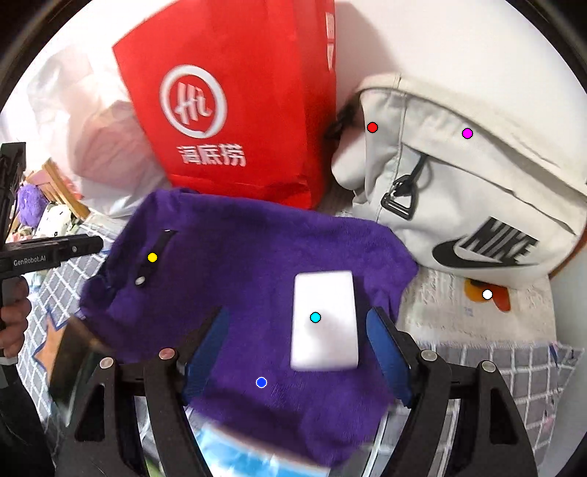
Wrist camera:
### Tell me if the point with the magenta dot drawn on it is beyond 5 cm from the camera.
Yes.

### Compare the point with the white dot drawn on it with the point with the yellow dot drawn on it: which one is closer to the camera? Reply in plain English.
Looks like the point with the white dot drawn on it.

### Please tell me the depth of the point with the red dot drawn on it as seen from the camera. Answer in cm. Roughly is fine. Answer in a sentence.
The point with the red dot drawn on it sits about 17 cm away.

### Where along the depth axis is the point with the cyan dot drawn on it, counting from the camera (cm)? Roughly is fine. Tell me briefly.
Approximately 17 cm.

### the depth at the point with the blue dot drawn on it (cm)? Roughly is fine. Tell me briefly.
Maybe 17 cm.

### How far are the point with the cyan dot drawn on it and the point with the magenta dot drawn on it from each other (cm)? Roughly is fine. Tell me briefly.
Straight line: 19 cm.

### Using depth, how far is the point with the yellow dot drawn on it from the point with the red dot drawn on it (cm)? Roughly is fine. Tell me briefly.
Just about 29 cm.

